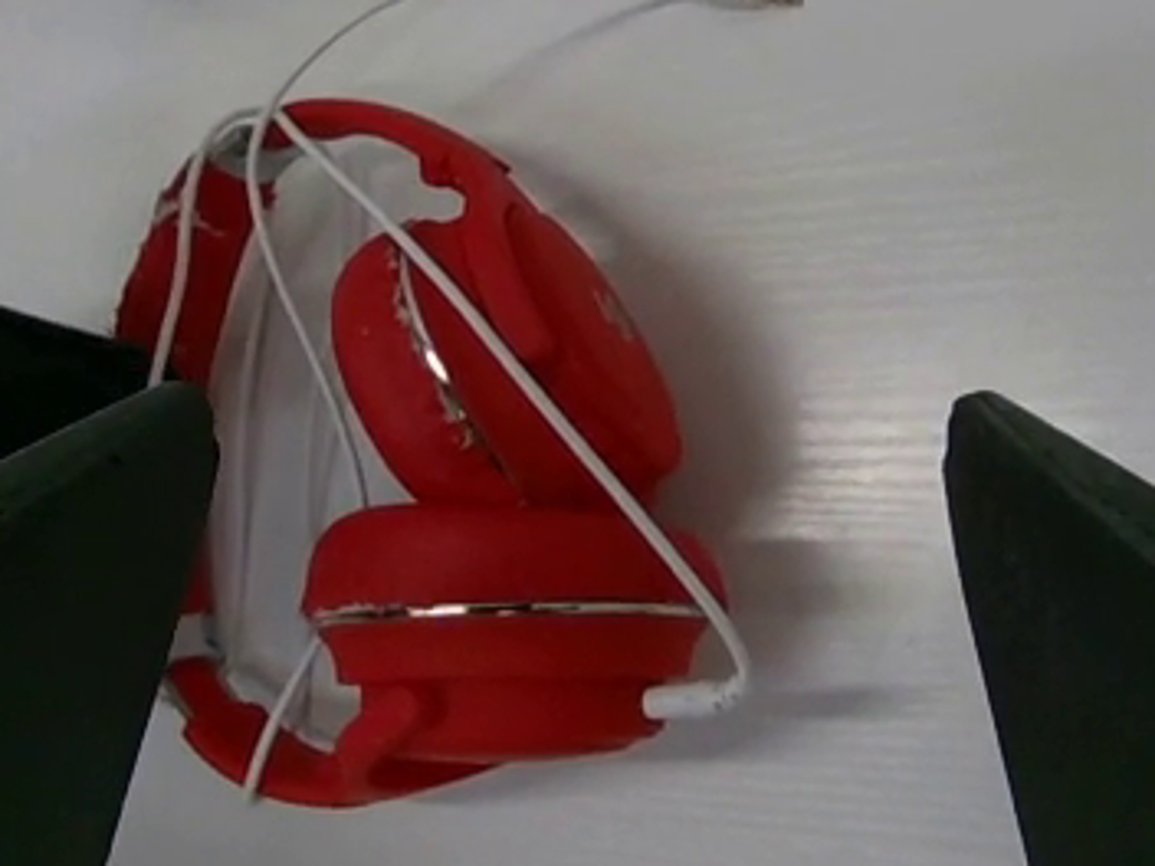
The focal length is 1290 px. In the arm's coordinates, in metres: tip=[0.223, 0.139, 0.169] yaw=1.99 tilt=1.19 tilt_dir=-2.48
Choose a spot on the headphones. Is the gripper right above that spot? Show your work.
Headphones: at (480, 464)
Going straight down, the gripper lands at: (971, 494)
Offset right in the image ≈ -0.081 m
Offset up in the image ≈ 0.004 m
Image right, in the arm's axes = (cos(yaw), sin(yaw)) = (cos(1.99), sin(1.99)) = (-0.407, 0.913)
Image up, in the arm's axes = (-sin(yaw), cos(yaw)) = (-0.913, -0.407)
Move = offset right × image right + offset up × image up = -0.081 × (-0.407, 0.913) + 0.004 × (-0.913, -0.407) = (0.029, -0.076) m
Target = tip + move = (0.223, 0.139) + (0.029, -0.076) = (0.252, 0.063) m
Distance to move = √(0.029² + (-0.076)²) = 0.081 m
Lined up (within 0.02 m)? 0.081 ≥ 0.02, so no
